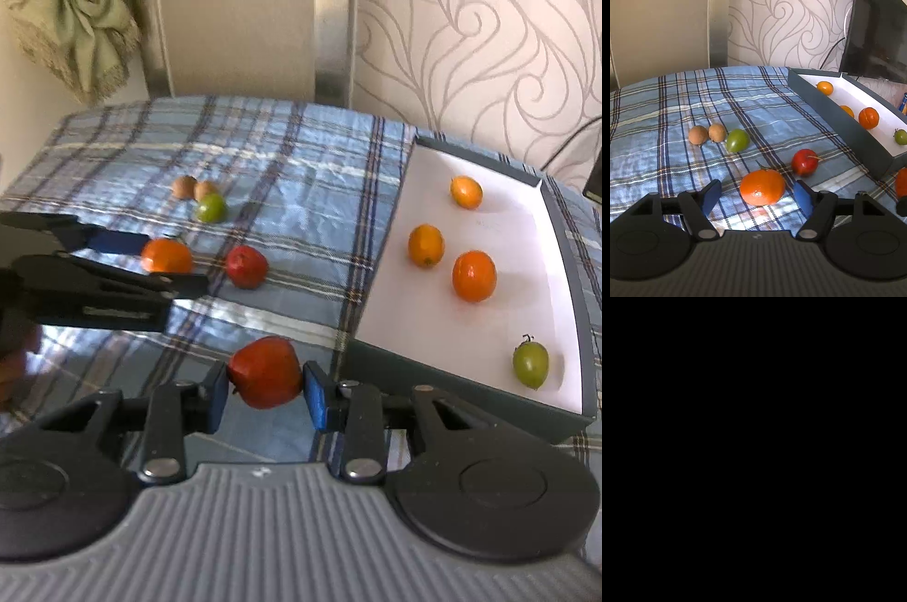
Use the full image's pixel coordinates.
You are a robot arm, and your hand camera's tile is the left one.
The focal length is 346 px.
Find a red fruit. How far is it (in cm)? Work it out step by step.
Pixel: (264, 373)
Edges: (252, 341), (278, 406)
Size in pixels = √((278 − 252)² + (406 − 341)²) = 70 px
True size ≈ 2.7 cm
Distance = focal length × true size ÷ size in pixels = 346 × 2.7 ÷ 70 = 13.3 cm
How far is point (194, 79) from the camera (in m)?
0.549
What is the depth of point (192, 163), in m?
0.384
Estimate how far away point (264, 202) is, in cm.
32.5
